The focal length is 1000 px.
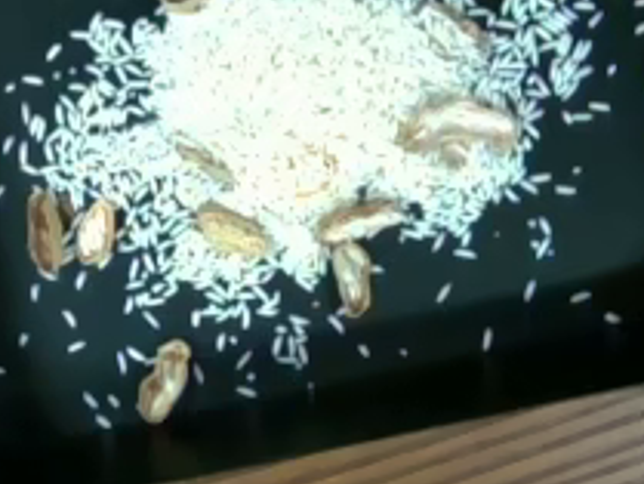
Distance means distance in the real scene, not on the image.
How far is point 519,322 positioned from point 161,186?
0.120 m

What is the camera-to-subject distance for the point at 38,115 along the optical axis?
1.001 feet

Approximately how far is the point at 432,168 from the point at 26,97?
128 mm

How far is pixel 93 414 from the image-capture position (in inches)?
12.42

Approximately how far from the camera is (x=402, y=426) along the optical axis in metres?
0.299

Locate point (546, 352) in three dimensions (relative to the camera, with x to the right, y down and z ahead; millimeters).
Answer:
(69, 35, 331)

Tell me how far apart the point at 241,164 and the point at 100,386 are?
0.276 feet

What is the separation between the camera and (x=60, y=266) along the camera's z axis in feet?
1.014

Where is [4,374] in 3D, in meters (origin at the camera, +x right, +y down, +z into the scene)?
(-0.102, 0.043, 0.311)

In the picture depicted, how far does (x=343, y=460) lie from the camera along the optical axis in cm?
32.8

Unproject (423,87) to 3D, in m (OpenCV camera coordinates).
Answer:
(0.029, -0.047, 0.315)

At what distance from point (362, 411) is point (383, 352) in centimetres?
2.1

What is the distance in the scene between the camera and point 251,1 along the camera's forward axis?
308mm

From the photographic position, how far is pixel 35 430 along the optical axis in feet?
1.029

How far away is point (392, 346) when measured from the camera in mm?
325

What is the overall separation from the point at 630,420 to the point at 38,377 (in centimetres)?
18.9

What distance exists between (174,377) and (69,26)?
11.5 centimetres

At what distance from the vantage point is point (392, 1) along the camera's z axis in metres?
0.313
